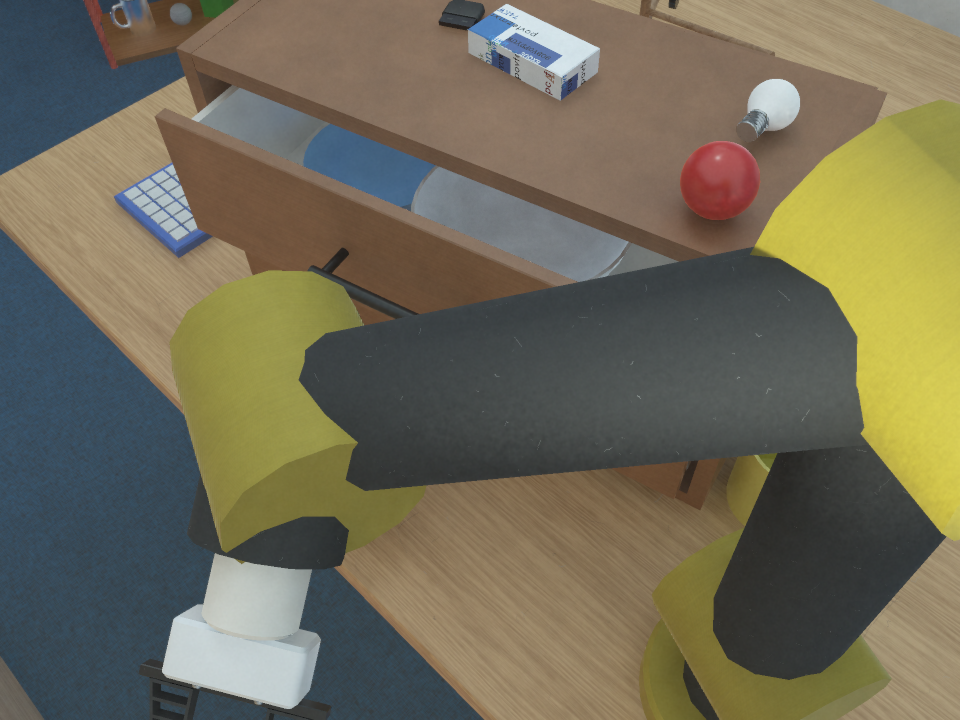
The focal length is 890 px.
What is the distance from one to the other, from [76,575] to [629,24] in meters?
1.28

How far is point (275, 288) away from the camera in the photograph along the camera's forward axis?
1.526 ft

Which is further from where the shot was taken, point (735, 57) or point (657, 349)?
point (735, 57)

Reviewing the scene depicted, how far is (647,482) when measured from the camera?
31.27 inches

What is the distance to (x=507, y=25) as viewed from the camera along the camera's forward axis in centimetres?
69.4

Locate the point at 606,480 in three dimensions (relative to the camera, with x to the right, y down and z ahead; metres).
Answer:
(0.117, 0.111, 0.824)

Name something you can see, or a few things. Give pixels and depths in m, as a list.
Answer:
- box (533,51): 0.673 m
- bulb (769,109): 0.619 m

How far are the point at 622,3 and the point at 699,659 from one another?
996mm

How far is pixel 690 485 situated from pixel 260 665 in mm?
441

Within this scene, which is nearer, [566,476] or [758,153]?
[758,153]

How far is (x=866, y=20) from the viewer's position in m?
1.25

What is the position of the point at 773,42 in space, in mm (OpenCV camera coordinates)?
(402, -435, 1221)

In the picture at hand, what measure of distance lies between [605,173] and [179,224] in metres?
0.58

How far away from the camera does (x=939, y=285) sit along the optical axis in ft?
0.93

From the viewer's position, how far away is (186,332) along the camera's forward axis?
1.537ft

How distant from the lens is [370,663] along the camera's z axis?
4.608 feet

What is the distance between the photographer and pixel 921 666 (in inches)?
28.21

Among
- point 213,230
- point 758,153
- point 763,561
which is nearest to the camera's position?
point 763,561
